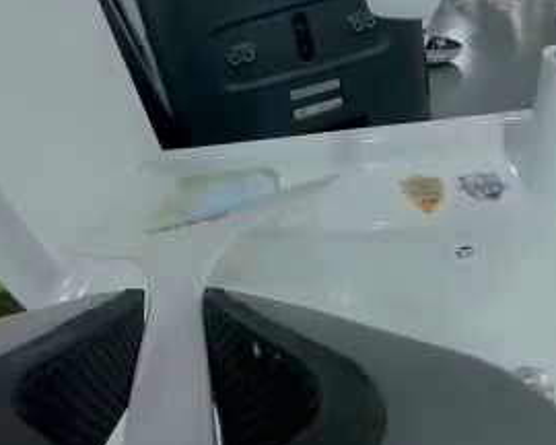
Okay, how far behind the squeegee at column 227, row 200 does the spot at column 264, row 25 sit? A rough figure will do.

Just about 0.18 m.

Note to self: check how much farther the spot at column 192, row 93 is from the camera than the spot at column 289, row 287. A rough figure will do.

The gap is 0.29 m.

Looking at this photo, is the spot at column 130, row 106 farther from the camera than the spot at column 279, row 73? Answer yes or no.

no

